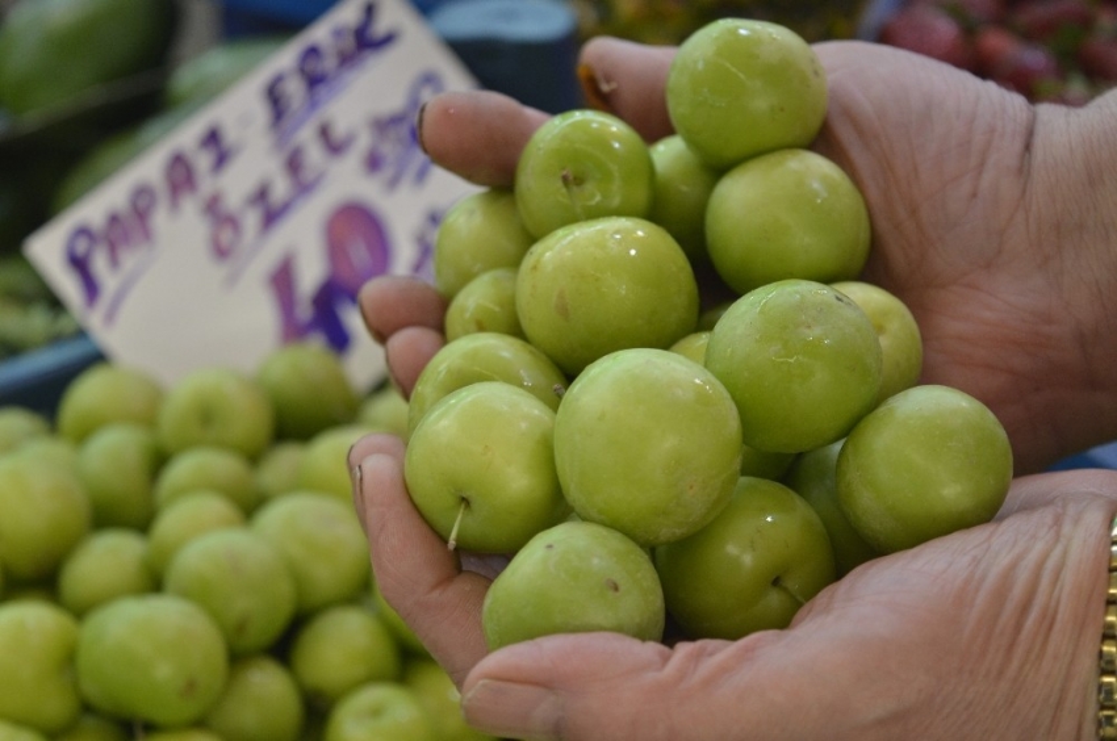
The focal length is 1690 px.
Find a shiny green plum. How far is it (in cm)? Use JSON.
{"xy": [574, 587], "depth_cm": 31.4}
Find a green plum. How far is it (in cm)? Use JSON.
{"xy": [647, 446], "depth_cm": 32.4}
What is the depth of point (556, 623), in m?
0.313
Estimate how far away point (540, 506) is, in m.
0.343
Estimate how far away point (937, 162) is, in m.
0.445
